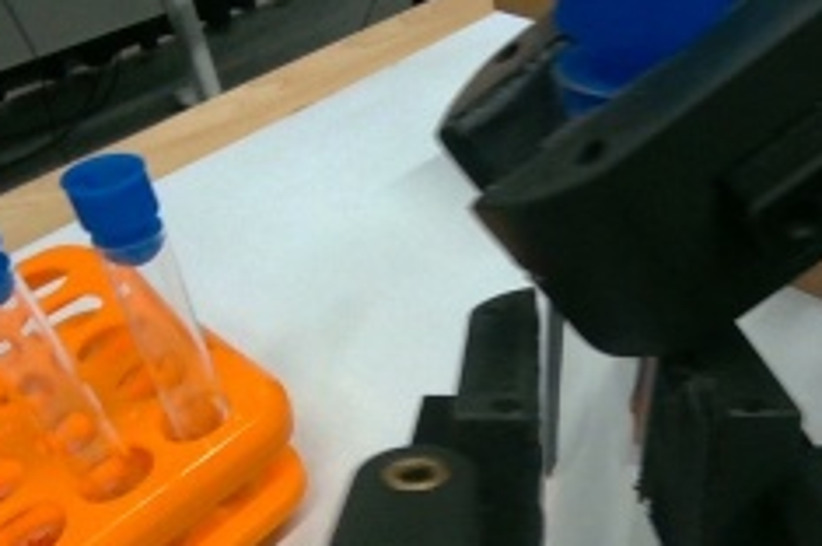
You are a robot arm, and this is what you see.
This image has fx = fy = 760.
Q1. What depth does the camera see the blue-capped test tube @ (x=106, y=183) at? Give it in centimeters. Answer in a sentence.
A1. In camera coordinates, the blue-capped test tube @ (x=106, y=183) has a depth of 15.0 cm.

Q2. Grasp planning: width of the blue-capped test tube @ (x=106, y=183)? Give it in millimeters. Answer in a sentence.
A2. A gripper closing on the blue-capped test tube @ (x=106, y=183) needs an opening of about 13 mm.

